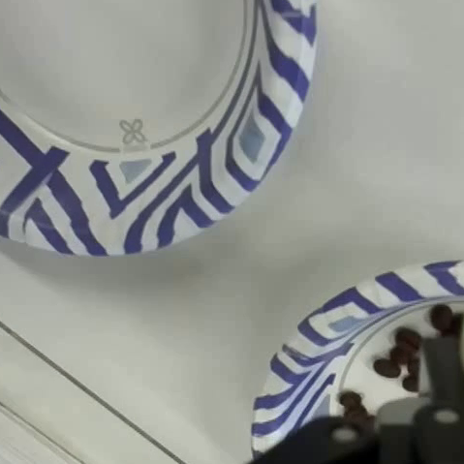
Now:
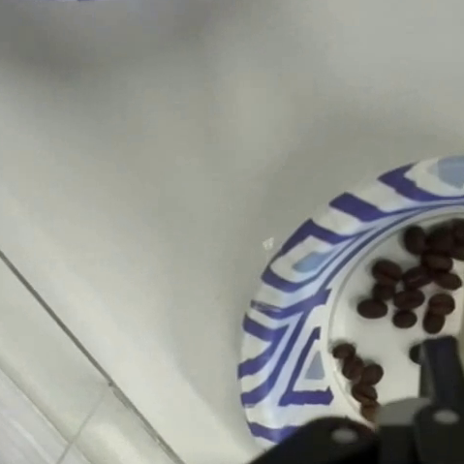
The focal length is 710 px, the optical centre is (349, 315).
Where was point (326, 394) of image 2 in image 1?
out of view
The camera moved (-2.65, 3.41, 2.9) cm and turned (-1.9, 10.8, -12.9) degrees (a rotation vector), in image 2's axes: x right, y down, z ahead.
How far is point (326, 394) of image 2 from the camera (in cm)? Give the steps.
In image 1: out of view, so can't triangulate
Depth by eye ≈ 26.0 cm
